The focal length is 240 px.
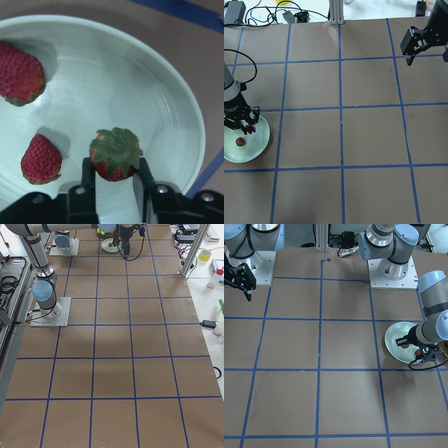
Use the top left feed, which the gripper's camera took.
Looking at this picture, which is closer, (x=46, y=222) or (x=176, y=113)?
(x=46, y=222)

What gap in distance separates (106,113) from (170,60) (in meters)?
0.06

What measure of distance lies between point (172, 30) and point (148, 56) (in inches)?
1.13

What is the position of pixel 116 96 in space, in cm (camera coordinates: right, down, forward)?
(0.3, -1.0, 16.4)

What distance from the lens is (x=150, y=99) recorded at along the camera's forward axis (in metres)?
0.16

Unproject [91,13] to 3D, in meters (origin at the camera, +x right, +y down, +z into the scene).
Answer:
(-0.012, -0.059, 0.142)

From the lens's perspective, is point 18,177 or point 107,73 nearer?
point 107,73

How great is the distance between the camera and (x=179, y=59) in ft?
0.52

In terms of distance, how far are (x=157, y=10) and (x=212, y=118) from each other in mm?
91

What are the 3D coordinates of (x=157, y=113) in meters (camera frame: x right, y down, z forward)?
(0.031, 0.001, 0.166)

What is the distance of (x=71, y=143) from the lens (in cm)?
18.8

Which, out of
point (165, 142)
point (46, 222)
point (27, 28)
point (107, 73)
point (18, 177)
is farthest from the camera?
point (18, 177)

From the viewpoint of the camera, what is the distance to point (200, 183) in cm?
22.2

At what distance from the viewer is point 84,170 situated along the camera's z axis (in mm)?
135

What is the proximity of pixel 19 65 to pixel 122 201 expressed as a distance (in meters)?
0.15

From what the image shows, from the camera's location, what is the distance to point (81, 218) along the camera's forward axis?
0.08m

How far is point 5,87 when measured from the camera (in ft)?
0.44

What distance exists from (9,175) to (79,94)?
10.5 centimetres

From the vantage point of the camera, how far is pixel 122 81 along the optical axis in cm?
15.5

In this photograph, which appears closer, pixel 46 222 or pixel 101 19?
pixel 46 222

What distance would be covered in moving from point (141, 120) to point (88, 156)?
55mm

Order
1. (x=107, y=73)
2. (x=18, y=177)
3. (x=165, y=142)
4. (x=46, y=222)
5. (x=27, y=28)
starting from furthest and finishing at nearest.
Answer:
(x=18, y=177) > (x=165, y=142) > (x=107, y=73) > (x=27, y=28) > (x=46, y=222)

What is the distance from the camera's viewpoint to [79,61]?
0.15 metres
